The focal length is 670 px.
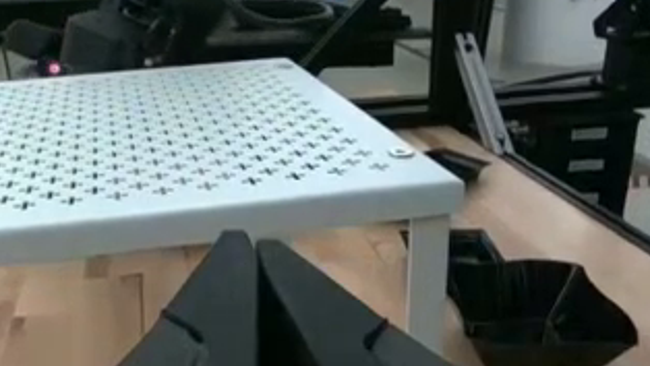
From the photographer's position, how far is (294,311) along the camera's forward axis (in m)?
0.081

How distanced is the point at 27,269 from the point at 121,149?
260mm

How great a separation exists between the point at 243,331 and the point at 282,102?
10.60 inches

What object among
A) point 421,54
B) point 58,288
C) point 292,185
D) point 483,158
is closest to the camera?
point 292,185

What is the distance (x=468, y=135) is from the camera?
2.612 feet

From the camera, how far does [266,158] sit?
0.264 metres

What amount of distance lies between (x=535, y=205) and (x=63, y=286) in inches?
15.36

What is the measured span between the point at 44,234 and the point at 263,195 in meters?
0.074

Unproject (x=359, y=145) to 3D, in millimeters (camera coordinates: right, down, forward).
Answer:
(12, -15, 277)

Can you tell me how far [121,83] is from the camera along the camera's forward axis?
38.1 centimetres

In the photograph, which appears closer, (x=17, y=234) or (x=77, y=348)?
(x=17, y=234)

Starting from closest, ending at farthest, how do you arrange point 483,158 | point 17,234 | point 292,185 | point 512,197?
point 17,234, point 292,185, point 512,197, point 483,158

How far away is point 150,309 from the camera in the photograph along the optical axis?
0.444 meters

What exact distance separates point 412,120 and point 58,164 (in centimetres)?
59.2

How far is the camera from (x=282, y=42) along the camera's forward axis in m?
0.816

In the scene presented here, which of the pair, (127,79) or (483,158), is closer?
(127,79)

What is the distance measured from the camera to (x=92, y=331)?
0.416m

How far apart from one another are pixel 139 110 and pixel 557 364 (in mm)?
264

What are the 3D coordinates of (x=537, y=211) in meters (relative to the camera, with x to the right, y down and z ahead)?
(0.169, 0.023, 0.592)

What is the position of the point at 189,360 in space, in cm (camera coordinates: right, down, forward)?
(-1.3, 1.7, 6.5)

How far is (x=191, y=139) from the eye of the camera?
0.287 m

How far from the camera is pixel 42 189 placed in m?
0.235

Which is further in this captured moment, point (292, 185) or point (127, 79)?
point (127, 79)
